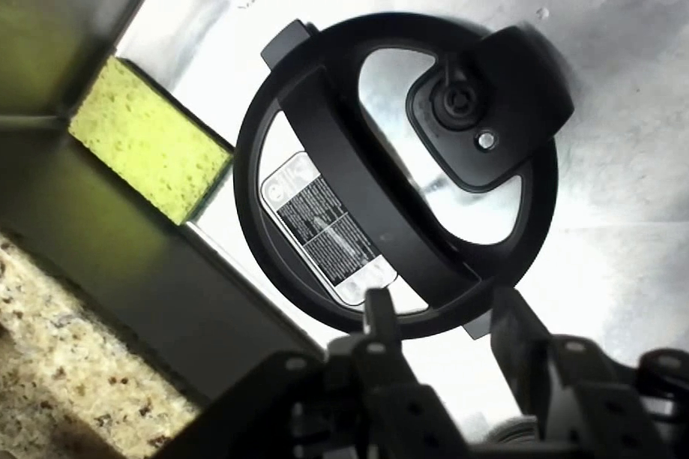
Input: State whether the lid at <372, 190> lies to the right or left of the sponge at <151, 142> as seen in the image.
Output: right
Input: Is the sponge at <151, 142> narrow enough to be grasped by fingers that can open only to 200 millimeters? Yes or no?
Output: yes
